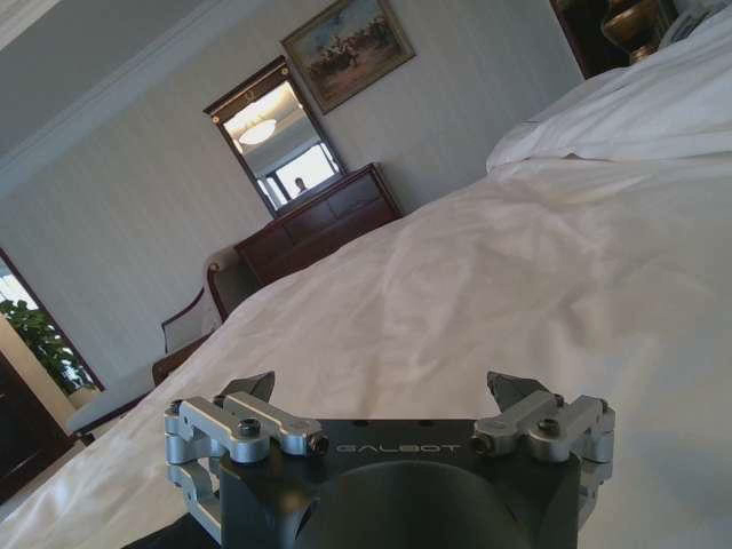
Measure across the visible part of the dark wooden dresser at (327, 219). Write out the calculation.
Physical size ≈ 113.7 cm
Opposite edges: (247, 263), (386, 188)
Apparent size = √((386 − 247)² + (263 − 188)²) = 158 px
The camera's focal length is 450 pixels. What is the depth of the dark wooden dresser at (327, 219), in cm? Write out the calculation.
Distance from the camera = focal length × physical size ÷ apparent size = 450 × 113.7 ÷ 158 = 323.8 cm
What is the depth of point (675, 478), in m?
0.17
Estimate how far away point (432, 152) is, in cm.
338.4
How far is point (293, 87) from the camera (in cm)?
334.7
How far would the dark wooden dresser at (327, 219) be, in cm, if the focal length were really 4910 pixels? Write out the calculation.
Distance from the camera = focal length × physical size ÷ apparent size = 4910 × 113.7 ÷ 158 = 3533.3 cm
